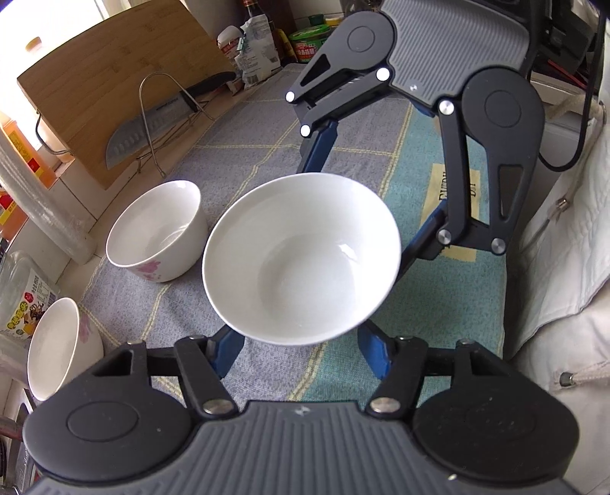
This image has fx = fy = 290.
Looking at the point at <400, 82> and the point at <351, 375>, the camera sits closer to the point at <400, 82>.
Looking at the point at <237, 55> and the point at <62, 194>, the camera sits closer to the point at <62, 194>.
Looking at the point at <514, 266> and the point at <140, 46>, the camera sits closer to the point at <514, 266>.
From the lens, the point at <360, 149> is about 11.9 inches away.
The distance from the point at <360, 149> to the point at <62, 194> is 17.3 inches.
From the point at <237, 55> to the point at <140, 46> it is 10.2 inches.
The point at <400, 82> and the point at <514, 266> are 6.5 inches apart.
